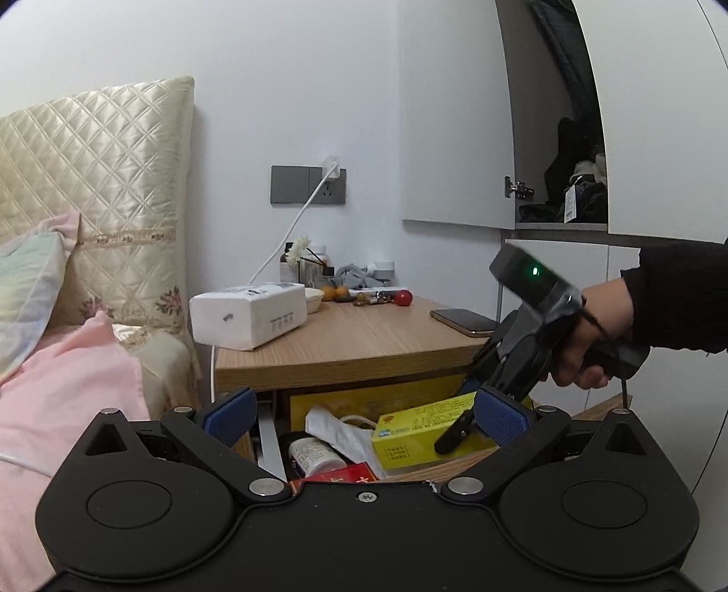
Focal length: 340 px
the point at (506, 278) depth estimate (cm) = 24.0
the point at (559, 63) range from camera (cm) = 85.6
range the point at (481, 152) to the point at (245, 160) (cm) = 61.5
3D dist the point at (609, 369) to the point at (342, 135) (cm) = 72.3
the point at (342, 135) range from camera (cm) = 73.1
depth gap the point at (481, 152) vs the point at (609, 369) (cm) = 58.2
